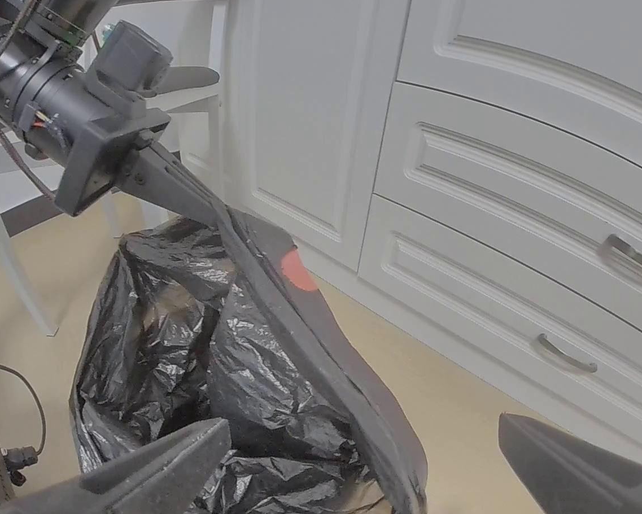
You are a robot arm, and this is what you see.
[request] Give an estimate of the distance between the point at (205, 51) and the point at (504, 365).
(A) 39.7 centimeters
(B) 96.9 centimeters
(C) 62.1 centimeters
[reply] B
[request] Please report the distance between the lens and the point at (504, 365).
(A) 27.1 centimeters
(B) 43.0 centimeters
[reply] B
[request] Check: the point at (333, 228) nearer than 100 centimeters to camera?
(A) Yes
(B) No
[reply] A
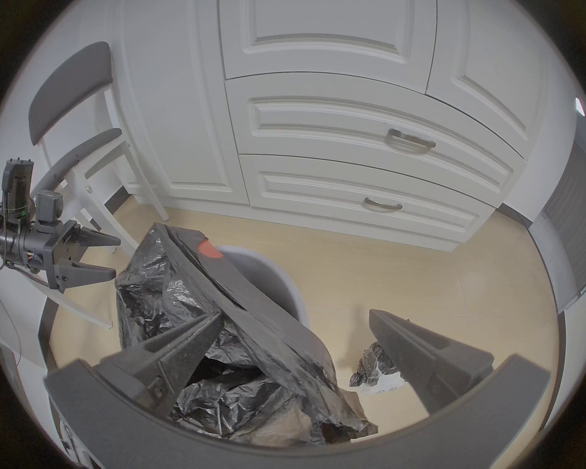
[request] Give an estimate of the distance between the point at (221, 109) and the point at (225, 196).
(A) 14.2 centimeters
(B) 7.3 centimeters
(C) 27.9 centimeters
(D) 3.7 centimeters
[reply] C
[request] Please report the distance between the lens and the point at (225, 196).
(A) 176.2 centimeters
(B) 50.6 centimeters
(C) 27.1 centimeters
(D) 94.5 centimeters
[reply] B
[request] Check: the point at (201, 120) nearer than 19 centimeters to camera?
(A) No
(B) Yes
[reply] A
